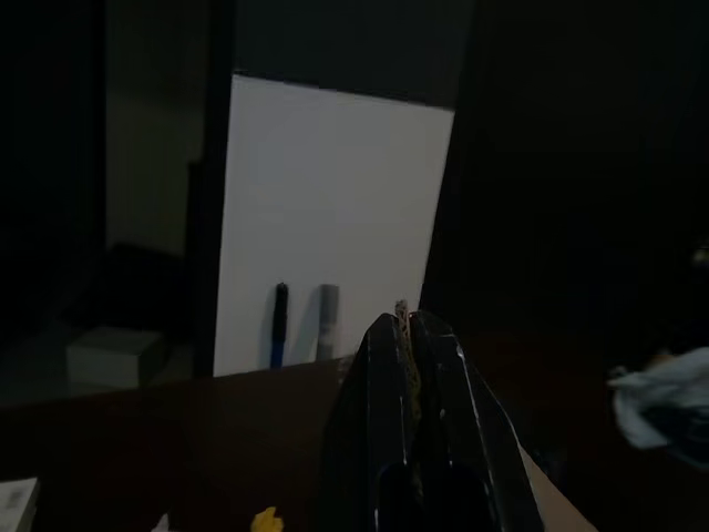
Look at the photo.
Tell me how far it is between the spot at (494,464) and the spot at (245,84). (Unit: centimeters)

The 3D distance between the spot at (494,464) and the spot at (245,84) comes to 66.9 cm.

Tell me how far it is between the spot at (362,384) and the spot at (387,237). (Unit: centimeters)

The 3D distance between the spot at (362,384) and the spot at (387,237) comes to 71.5 cm.

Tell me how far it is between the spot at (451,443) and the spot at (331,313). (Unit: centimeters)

The 3D distance between the spot at (451,443) and the spot at (331,313) comes to 70.7 cm.

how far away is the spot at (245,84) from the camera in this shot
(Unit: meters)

Along the camera's viewing axis, the spot at (245,84) is 0.643 m out.

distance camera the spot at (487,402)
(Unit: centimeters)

From the viewpoint of this photo, the spot at (487,402) is 7.5 cm away.

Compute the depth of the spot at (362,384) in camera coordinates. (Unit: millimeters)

From where the picture was taken, the spot at (362,384) is about 78 mm away.

